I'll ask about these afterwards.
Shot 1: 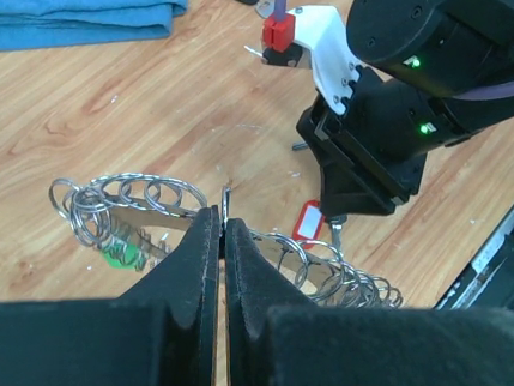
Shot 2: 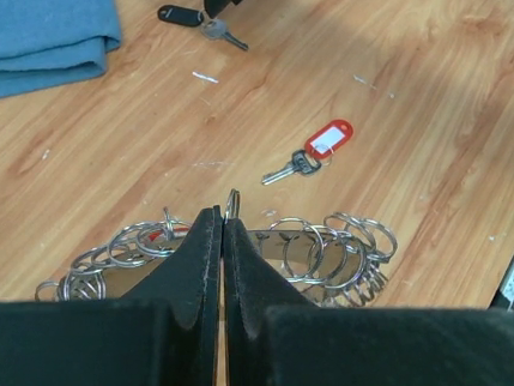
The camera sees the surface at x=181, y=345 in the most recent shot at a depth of 45 millimeters.
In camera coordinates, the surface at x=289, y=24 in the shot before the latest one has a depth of 296 millimeters.
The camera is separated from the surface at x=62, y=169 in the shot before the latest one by 429 millimeters.
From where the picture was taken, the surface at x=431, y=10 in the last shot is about 478 millimeters away.
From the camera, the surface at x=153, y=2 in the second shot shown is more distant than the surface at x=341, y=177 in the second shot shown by 70 millimeters.
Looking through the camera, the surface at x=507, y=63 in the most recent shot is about 453 millimeters away.
